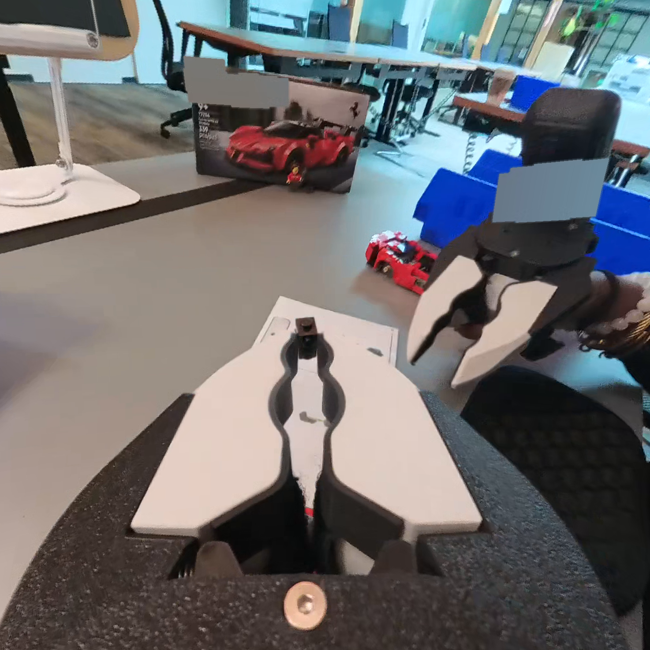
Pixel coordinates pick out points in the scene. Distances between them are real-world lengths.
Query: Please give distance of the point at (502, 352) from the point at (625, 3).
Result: 777.7 centimeters
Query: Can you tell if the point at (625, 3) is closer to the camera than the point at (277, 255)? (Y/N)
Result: N
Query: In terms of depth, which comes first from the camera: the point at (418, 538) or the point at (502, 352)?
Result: the point at (418, 538)
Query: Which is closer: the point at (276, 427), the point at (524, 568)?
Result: the point at (524, 568)
